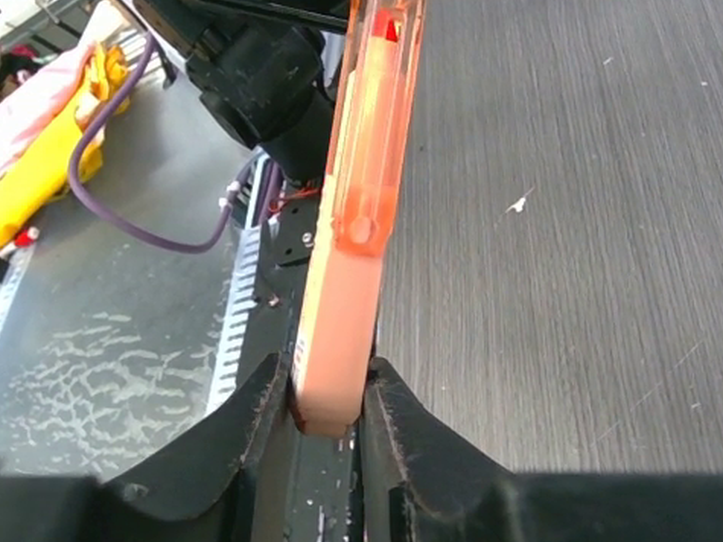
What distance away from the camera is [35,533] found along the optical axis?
31mm

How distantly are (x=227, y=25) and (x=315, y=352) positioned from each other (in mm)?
258

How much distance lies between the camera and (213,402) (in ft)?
1.534

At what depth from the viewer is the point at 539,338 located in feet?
1.207

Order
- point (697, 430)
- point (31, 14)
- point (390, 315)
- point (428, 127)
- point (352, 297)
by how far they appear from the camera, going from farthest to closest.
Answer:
1. point (31, 14)
2. point (428, 127)
3. point (390, 315)
4. point (697, 430)
5. point (352, 297)

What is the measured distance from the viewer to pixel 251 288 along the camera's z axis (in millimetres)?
513

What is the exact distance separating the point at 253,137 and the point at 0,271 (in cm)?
46.6

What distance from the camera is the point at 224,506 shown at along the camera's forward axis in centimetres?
6.2

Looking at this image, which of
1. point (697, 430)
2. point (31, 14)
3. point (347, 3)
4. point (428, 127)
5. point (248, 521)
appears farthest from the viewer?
point (31, 14)

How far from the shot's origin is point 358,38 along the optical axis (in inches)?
4.86

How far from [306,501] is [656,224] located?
10.02 inches

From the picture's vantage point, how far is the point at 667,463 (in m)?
0.301

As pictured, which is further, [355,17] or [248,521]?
[355,17]

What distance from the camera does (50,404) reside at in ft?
1.887

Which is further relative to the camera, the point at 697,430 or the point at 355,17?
the point at 697,430

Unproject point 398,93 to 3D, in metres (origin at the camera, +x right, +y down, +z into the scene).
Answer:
(0.006, -0.031, 0.115)

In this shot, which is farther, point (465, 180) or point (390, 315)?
point (465, 180)

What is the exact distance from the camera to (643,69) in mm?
432

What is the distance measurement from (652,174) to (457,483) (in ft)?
1.172

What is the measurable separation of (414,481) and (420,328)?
13.39 inches

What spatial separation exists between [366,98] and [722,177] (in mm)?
318

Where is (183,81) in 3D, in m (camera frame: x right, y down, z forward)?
(-0.213, -0.226, 0.784)

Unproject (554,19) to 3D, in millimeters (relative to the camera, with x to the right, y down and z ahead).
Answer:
(145, -189, 502)
